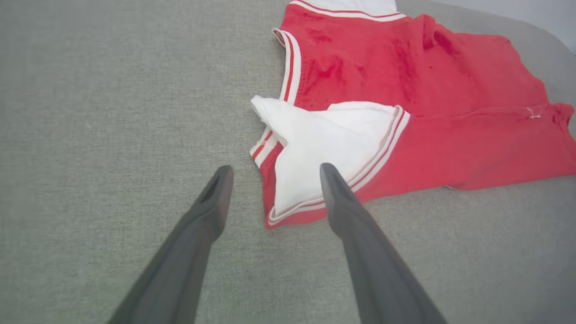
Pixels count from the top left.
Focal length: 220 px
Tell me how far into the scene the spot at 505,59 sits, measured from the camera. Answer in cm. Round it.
Roughly 33cm.
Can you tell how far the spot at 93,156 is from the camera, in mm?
Roughly 171mm.
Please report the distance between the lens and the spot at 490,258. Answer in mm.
Roughly 211mm.
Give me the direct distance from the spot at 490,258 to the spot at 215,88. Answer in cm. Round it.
Roughly 32cm.
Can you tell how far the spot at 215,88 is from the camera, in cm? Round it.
Roughly 21cm.
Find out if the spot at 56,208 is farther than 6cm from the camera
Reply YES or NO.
YES.
